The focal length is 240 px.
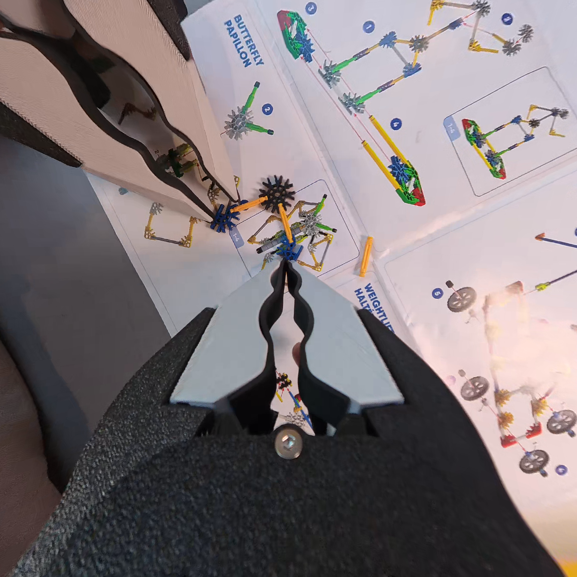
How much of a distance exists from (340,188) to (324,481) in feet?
0.487

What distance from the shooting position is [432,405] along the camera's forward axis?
6.3 cm

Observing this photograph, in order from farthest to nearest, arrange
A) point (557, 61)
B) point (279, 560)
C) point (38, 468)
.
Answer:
point (38, 468)
point (557, 61)
point (279, 560)

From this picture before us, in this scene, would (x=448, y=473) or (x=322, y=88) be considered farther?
(x=322, y=88)

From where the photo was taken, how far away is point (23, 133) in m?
0.097

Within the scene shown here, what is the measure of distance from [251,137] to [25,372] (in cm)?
22.9

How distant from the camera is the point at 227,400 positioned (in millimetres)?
64

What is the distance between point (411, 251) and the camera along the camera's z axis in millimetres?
153

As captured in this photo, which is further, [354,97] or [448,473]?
[354,97]

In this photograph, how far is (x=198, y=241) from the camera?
0.161 m

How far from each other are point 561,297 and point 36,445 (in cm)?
35.5

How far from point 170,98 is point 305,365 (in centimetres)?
12.5

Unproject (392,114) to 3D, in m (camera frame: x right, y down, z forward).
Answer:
(0.063, -0.106, 0.147)

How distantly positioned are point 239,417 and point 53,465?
213 millimetres

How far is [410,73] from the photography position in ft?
0.476

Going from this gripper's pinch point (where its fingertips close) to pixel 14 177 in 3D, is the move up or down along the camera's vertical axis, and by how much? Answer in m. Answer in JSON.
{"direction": "up", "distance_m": 0.061}

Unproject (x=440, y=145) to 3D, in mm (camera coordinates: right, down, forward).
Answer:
(92, -87, 147)

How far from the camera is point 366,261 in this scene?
0.152m

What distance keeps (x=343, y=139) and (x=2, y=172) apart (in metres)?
0.230

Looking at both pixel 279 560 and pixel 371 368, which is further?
pixel 371 368

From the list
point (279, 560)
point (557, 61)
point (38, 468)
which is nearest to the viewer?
point (279, 560)

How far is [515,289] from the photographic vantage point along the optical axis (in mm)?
150

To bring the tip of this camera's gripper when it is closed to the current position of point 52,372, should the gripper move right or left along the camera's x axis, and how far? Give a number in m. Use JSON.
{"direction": "left", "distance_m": 0.169}

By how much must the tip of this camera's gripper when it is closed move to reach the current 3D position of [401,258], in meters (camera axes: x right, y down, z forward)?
(0.071, -0.004, 0.001)

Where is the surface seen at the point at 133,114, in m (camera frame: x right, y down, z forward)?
(-0.101, -0.113, 0.158)

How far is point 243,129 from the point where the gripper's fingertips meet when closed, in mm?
92

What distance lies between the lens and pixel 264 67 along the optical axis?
15.1 centimetres
